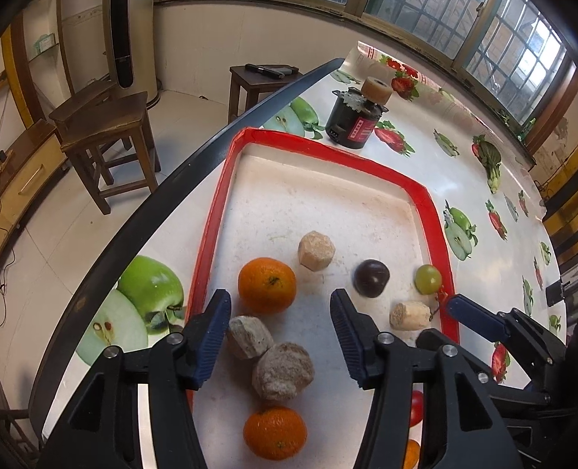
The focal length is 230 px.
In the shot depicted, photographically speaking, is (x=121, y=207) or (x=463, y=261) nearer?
(x=463, y=261)

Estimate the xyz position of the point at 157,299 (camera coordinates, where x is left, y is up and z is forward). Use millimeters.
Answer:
(84, -42, 126)

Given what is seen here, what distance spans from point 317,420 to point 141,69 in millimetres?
1910

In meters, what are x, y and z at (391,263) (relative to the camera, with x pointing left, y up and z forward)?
(-0.091, -0.026, 0.188)

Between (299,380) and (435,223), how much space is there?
0.642 feet

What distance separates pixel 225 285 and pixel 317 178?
127 millimetres

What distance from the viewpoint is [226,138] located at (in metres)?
0.22

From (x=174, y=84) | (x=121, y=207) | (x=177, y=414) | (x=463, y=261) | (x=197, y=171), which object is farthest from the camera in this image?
(x=174, y=84)

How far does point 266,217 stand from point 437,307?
17.4 centimetres

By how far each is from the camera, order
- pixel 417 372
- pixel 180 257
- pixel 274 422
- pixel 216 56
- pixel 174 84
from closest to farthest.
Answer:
pixel 417 372 → pixel 274 422 → pixel 180 257 → pixel 216 56 → pixel 174 84

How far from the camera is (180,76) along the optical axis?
1.34 metres

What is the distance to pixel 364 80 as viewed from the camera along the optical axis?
408mm

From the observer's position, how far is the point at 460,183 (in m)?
0.31

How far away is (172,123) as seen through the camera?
1296mm

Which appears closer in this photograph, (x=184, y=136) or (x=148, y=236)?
(x=148, y=236)

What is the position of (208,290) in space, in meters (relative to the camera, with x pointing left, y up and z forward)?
(0.051, -0.035, 0.135)

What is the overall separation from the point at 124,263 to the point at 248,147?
138 mm

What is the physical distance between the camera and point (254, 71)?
0.90 m

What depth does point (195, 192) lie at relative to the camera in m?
0.16

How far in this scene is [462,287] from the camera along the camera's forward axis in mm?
205

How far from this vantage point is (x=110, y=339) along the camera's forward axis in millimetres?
100

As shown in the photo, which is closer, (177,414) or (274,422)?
(177,414)

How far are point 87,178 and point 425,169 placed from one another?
1152 millimetres
